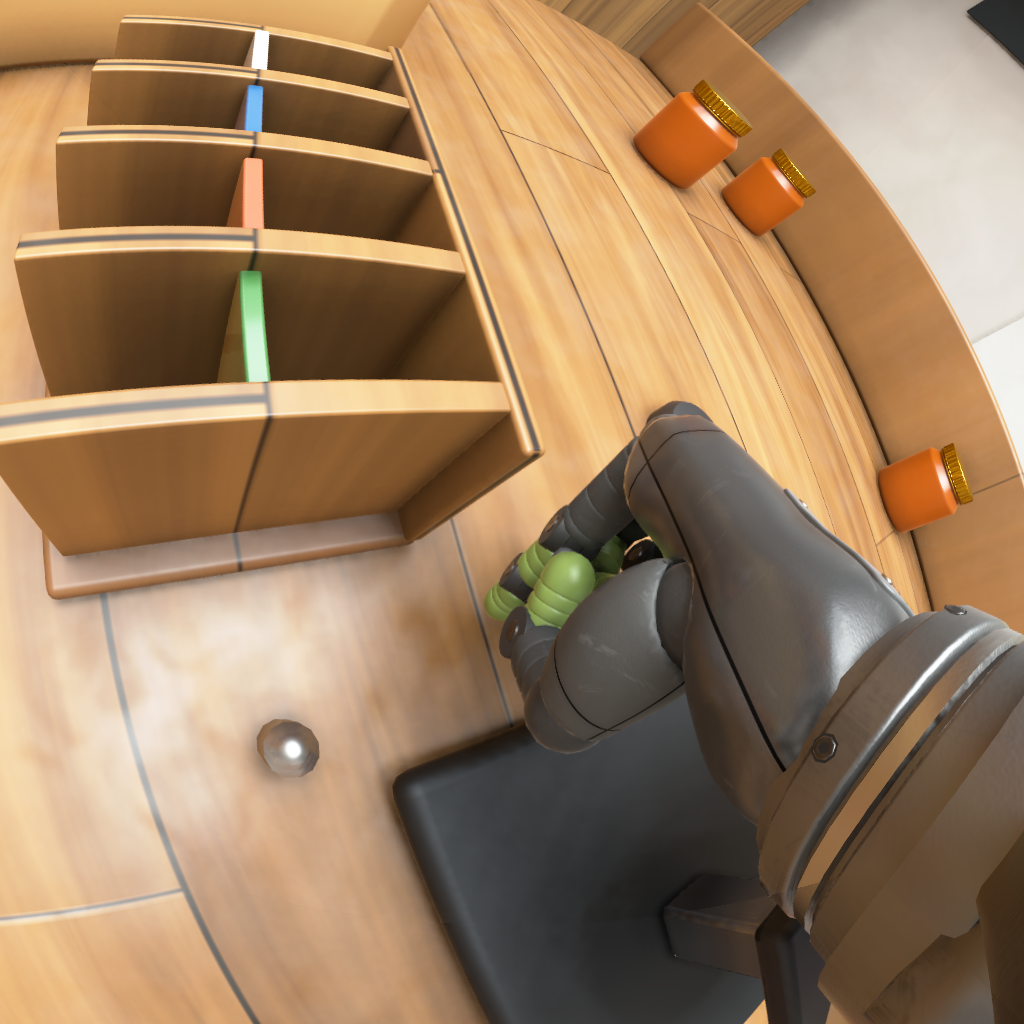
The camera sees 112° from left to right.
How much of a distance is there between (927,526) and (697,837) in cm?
72.1

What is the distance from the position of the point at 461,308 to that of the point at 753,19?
6.984ft

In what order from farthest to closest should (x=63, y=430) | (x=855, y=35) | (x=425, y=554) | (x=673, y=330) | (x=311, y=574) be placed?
(x=855, y=35), (x=673, y=330), (x=425, y=554), (x=311, y=574), (x=63, y=430)

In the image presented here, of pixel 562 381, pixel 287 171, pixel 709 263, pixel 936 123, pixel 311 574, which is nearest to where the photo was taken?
pixel 287 171

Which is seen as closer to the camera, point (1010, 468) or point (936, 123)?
point (1010, 468)

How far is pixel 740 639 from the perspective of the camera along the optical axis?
0.246 ft

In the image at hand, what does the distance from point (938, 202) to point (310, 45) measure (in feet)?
6.508

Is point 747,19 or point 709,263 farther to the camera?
point 747,19

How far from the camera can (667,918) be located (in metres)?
0.182

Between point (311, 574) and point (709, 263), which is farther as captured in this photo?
point (709, 263)

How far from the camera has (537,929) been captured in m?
0.157

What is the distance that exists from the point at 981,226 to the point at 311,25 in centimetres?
193.1

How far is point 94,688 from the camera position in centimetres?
12.3

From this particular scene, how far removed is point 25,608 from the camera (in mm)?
116

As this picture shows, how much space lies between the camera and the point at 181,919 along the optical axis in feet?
0.360

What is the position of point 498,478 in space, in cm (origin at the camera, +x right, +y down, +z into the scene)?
(-0.4, -0.9, 14.6)

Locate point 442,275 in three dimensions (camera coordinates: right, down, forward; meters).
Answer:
(-0.020, -0.069, 0.141)

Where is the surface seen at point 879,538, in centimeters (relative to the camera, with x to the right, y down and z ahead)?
(46.8, 3.4, 55.6)

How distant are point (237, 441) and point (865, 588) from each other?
12.3 centimetres

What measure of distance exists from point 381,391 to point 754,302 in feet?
1.911

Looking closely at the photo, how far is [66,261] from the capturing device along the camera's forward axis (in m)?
0.079

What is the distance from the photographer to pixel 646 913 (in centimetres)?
18.4

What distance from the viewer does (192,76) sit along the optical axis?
0.364 feet
